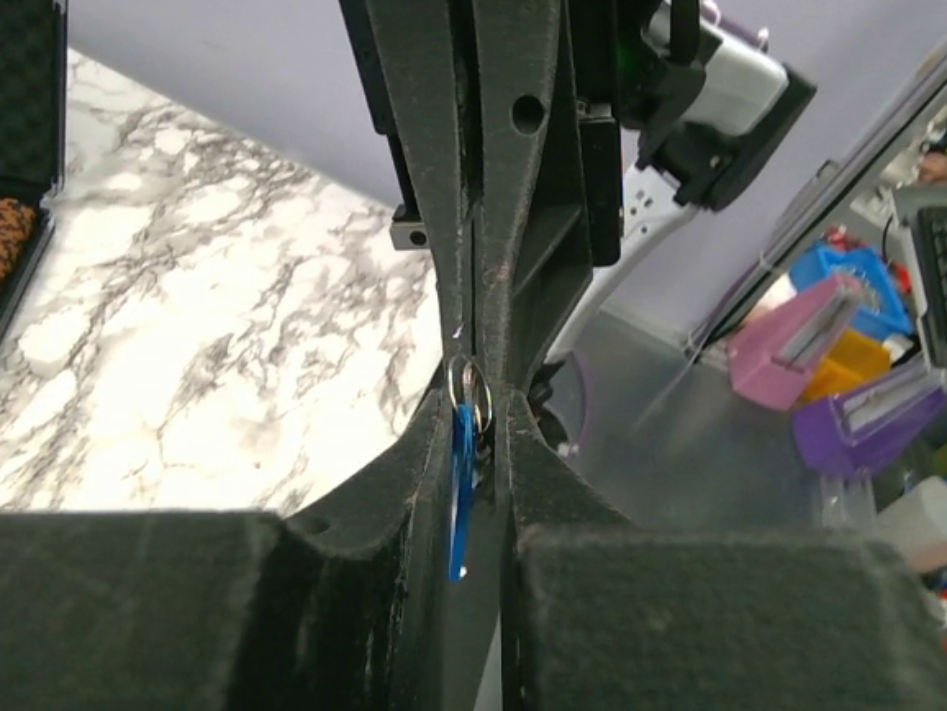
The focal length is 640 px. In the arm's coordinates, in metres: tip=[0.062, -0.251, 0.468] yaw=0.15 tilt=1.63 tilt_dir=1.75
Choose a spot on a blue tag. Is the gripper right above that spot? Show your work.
Blue tag: pixel (464, 433)
Spot straight below the gripper: (479, 406)
Gap right in the image ≈ -0.003 m
Gap up in the image ≈ -0.007 m
Image right, in the arm's axes = (cos(yaw), sin(yaw)) = (cos(0.15), sin(0.15)) = (0.989, 0.149)
Image up, in the arm's axes = (-sin(yaw), cos(yaw)) = (-0.149, 0.989)
Move = gap right × image right + gap up × image up = -0.003 × (0.989, 0.149) + (-0.007) × (-0.149, 0.989) = (-0.002, -0.007) m
New position = tip + move = (0.062, -0.251) + (-0.002, -0.007) = (0.060, -0.258) m
Length of the move = √((-0.002)² + (-0.007)²) = 0.007 m
Lined up (within 0.02 m)? 0.007 < 0.02, so yes
